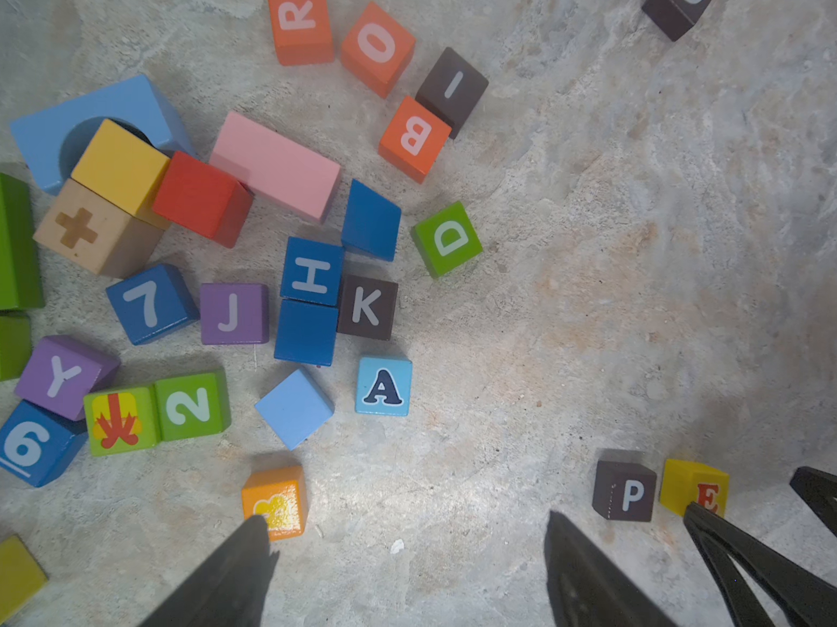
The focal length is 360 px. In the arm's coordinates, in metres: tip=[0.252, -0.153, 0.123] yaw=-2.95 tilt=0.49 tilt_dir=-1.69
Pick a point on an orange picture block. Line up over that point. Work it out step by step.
Orange picture block: at (274, 506)
Spot straight below the gripper: (379, 414)
Offset right in the image: about -0.054 m
Offset up in the image: about -0.037 m
Image right, in the arm's axes = (cos(yaw), sin(yaw)) = (cos(-2.95), sin(-2.95)) = (-0.982, -0.190)
Image up, in the arm's axes = (-sin(yaw), cos(yaw)) = (0.190, -0.982)
Move = offset right * image right + offset up * image up = -0.054 * (-0.982, -0.190) + (-0.037) * (0.190, -0.982) = (0.046, 0.047) m
New position = tip + move = (0.252, -0.153) + (0.046, 0.047) = (0.298, -0.106) m
Length of the move = sqrt(0.046^2 + 0.047^2) = 0.066 m
Lined up to begin with (within 0.02 m)? 0.066 >= 0.02, so no
